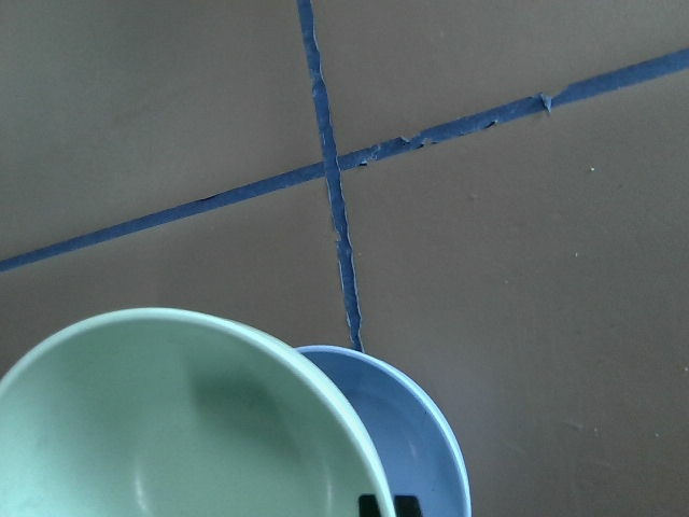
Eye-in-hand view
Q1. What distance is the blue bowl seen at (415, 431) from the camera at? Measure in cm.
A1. 27.3

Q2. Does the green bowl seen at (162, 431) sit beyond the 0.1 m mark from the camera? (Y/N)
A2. Y

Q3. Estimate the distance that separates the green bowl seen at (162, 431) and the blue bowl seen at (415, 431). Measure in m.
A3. 0.138

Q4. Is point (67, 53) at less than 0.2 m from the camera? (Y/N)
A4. N

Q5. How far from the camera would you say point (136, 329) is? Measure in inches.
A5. 7.1

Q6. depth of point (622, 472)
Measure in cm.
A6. 24.7

